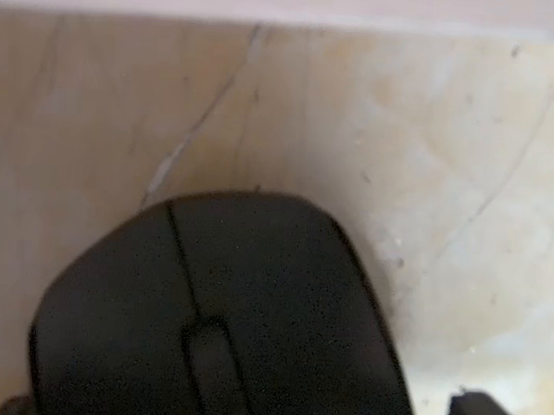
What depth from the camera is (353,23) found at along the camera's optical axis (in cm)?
8.7

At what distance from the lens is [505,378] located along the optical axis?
12.7 centimetres

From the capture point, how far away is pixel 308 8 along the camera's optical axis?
0.08 metres

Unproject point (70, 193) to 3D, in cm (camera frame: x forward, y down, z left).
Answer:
(8.6, -0.3, 3.5)

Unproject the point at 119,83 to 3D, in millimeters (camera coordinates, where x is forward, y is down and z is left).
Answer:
(81, -19, 25)

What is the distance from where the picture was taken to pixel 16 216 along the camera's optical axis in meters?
0.09

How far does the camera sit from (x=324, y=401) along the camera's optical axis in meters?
0.09

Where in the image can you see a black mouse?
(215, 298)

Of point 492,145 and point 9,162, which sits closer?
point 9,162

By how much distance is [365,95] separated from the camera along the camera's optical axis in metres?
0.09

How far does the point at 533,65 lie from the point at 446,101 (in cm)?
1.8

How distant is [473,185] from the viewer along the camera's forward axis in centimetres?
10.6

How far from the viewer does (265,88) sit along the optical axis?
88 millimetres

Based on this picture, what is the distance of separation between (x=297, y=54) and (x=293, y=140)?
14 millimetres

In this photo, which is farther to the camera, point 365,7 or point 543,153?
point 543,153

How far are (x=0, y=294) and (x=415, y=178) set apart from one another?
0.08 meters

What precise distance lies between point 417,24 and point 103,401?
7.7 cm

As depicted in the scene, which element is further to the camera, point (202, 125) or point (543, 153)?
point (543, 153)
